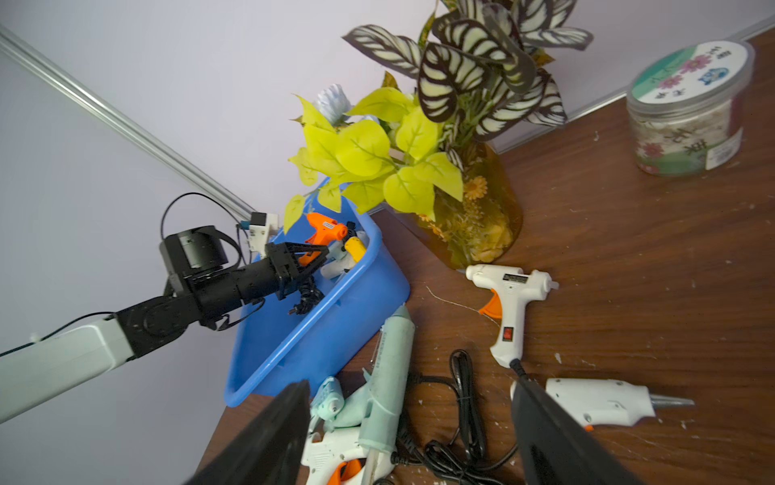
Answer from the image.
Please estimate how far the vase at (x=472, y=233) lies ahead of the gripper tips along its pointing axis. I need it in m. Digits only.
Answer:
0.258
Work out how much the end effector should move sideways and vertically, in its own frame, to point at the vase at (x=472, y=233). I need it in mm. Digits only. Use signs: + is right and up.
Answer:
+85, -57
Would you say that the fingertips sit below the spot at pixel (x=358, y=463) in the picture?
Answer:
no
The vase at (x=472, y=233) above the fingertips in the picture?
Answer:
yes
